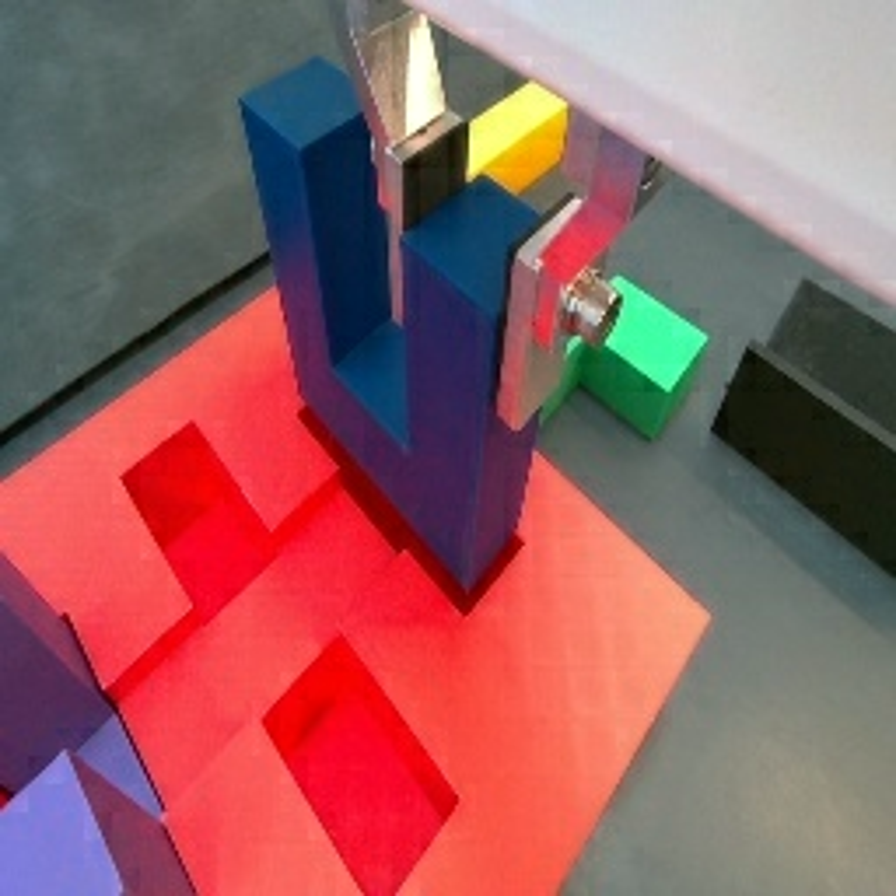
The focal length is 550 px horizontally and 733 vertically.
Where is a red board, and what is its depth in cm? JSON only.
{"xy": [502, 733], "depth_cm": 17.7}
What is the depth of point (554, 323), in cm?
11.4
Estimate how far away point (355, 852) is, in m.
0.20
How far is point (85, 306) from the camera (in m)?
0.32
